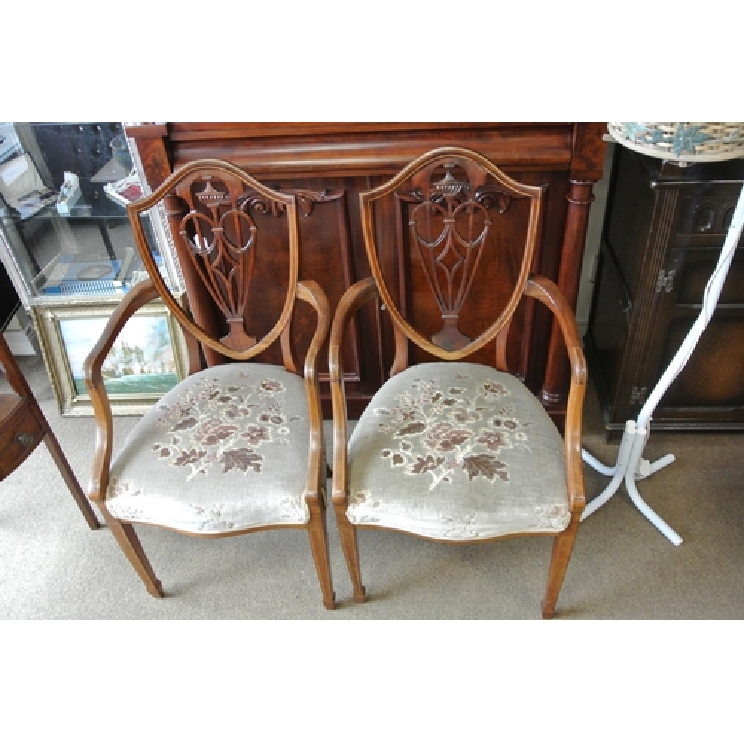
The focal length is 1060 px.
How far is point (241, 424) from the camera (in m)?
2.372
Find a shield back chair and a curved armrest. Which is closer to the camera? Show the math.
Shield back chair: pixel (454, 371), depth ~ 247.2 cm
Curved armrest: pixel (576, 384), depth ~ 217.1 cm
Depths: 217.1 < 247.2
Closer: curved armrest
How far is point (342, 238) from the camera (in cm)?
262.7
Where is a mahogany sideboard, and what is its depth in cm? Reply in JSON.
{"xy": [368, 167], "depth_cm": 247.7}
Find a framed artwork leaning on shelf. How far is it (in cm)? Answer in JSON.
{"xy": [125, 362], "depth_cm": 304.3}
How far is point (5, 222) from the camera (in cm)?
284.2
